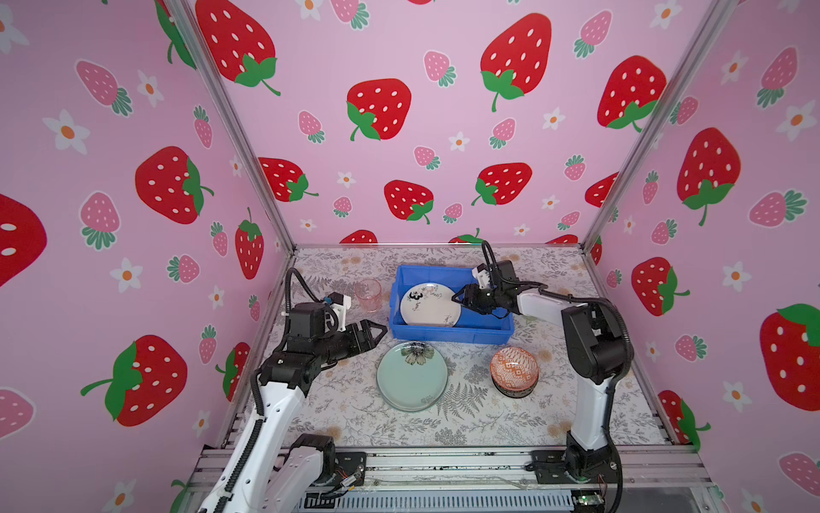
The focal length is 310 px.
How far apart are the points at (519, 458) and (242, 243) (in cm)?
99.2
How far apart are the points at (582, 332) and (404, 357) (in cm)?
52.6
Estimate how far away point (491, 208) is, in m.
1.150
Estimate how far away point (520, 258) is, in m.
1.208
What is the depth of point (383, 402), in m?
0.850
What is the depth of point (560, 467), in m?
0.755
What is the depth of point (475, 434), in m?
0.812
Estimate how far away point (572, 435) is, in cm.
67.8
